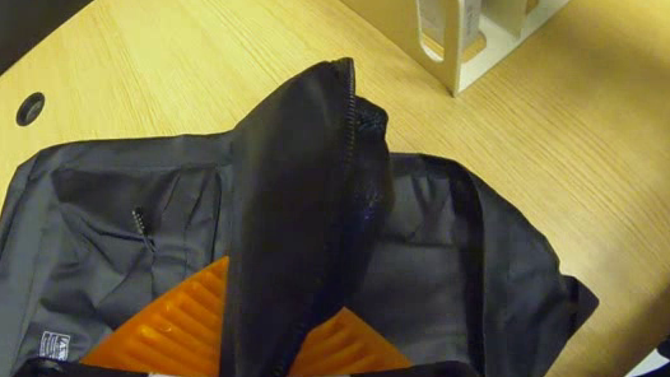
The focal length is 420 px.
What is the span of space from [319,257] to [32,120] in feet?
1.69

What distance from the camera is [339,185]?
10.9 cm

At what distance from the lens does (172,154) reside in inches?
12.98

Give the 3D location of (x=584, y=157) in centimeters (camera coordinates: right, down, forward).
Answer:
(20.7, -1.5, 29.0)

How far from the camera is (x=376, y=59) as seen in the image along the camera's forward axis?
0.35 m

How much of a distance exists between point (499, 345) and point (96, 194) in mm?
337

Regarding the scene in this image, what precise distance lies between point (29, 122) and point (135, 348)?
50.3cm

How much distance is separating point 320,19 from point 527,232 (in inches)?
11.66

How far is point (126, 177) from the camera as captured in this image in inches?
12.48

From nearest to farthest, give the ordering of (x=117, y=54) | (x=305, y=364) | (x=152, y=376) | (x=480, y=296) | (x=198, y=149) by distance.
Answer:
1. (x=152, y=376)
2. (x=305, y=364)
3. (x=480, y=296)
4. (x=198, y=149)
5. (x=117, y=54)

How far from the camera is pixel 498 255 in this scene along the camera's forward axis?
0.837 feet

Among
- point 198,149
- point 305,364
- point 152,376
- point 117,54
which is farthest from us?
point 117,54

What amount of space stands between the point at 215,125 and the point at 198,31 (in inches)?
5.80

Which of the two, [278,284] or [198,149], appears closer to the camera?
[278,284]

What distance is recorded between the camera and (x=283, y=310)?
9.8cm

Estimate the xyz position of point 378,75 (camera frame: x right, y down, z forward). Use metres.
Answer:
(0.041, -0.110, 0.347)

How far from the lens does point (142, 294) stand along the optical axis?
0.27 metres

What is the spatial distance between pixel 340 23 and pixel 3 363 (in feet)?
1.56

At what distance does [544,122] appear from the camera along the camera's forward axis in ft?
1.00

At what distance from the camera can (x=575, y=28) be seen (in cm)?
32.2

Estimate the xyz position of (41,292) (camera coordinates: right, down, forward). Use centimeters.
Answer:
(-22.6, 11.1, 26.1)

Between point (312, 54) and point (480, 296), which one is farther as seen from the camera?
point (312, 54)

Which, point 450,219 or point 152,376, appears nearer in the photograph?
point 152,376
